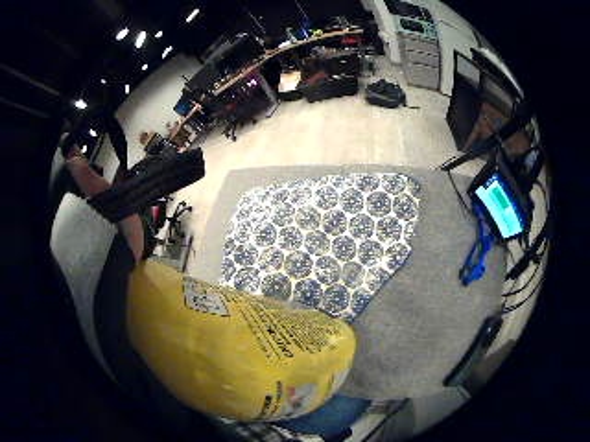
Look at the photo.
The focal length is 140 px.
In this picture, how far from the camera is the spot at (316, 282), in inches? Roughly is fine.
About 7 inches.
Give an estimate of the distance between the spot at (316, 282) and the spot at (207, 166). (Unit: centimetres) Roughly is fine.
About 250 centimetres.
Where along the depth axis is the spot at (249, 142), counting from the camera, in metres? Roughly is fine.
About 1.57 metres.
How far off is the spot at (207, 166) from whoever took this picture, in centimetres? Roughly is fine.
About 195 centimetres.
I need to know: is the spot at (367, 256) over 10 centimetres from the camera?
Yes.
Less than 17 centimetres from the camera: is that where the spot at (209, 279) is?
No.
